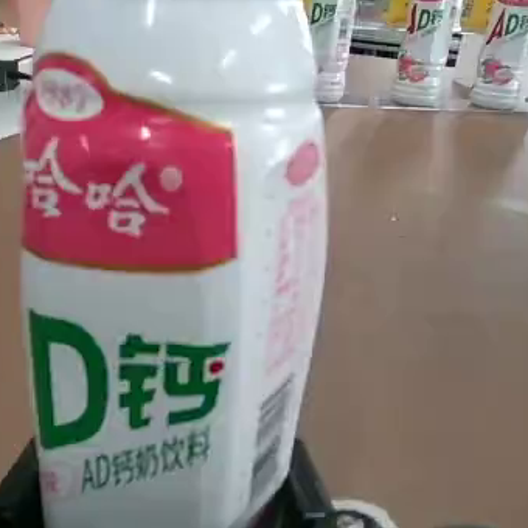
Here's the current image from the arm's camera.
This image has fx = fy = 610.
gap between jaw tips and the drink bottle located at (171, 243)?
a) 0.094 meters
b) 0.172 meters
a) 0.094 meters
